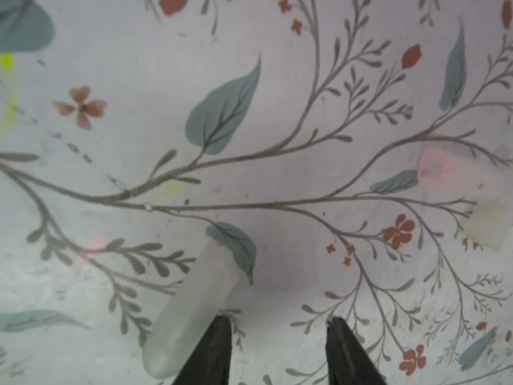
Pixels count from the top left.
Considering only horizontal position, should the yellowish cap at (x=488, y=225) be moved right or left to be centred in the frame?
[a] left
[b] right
[a] left
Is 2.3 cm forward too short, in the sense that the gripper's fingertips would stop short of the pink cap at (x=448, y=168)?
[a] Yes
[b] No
[a] Yes
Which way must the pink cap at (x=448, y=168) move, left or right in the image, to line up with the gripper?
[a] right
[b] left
[b] left
